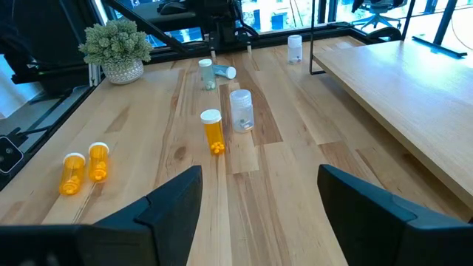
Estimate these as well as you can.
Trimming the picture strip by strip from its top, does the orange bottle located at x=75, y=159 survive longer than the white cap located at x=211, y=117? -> yes
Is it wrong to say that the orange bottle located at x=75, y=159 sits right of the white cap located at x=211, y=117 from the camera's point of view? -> yes
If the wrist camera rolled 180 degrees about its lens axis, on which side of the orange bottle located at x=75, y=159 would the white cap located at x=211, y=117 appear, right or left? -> left
